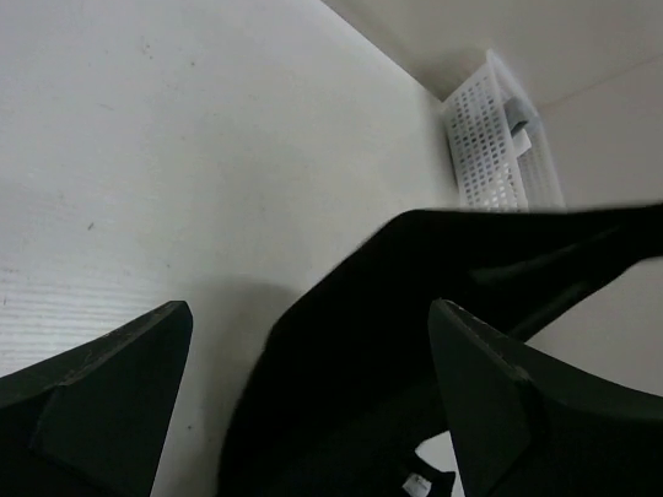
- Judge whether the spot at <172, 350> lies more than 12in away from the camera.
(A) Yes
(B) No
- (B)
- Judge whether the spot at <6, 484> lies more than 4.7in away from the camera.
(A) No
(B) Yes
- (A)
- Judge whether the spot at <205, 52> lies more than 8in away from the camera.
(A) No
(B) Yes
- (B)
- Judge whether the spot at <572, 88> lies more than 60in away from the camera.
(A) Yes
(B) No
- (B)
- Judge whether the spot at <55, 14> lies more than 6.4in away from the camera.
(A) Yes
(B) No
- (A)
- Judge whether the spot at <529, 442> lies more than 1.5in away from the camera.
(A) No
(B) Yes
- (B)
